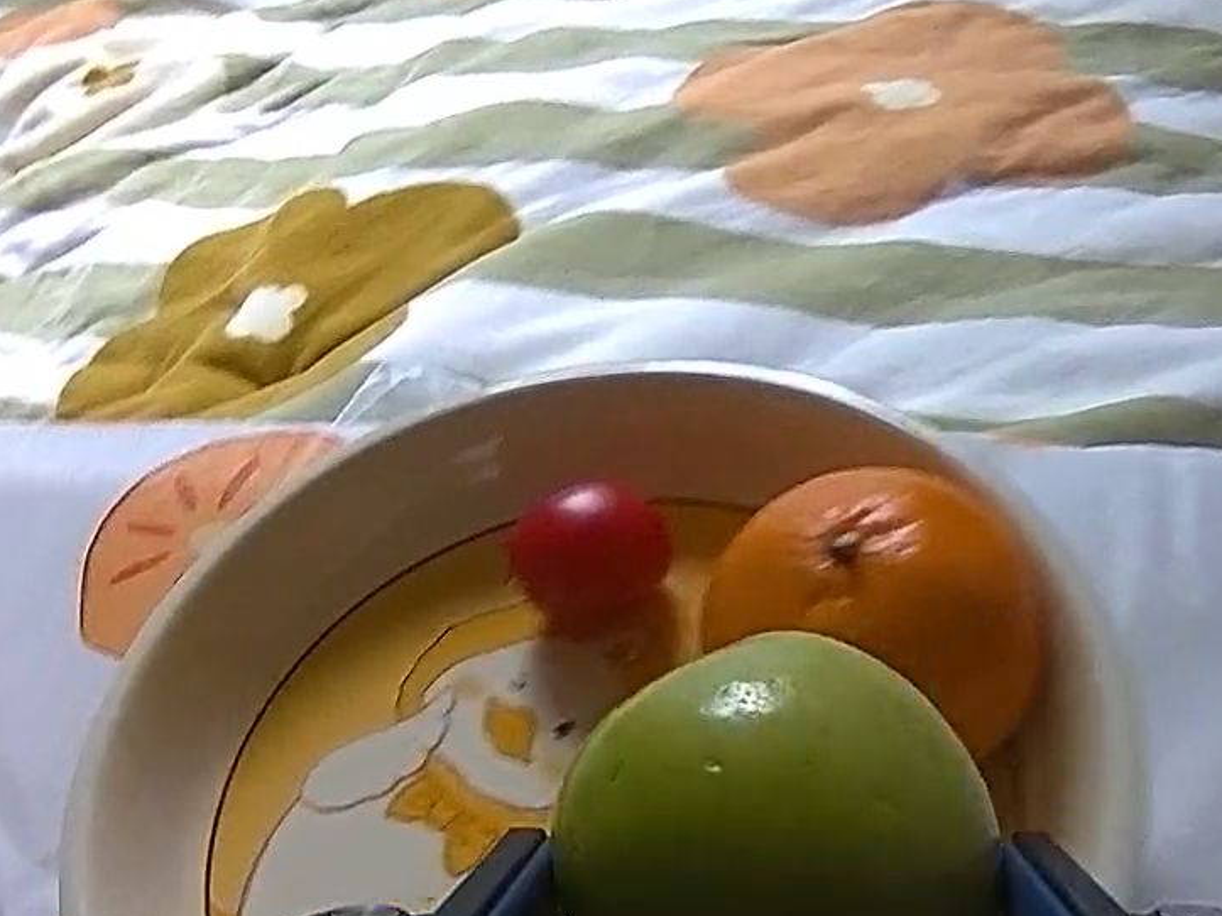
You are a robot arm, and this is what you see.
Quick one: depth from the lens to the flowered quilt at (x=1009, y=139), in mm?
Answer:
721 mm
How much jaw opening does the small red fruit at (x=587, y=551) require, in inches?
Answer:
1.2 in
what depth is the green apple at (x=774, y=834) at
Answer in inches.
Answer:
4.8 in
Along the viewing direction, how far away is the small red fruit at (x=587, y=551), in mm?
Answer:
257 mm
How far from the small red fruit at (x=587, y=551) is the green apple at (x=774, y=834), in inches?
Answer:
5.7 in
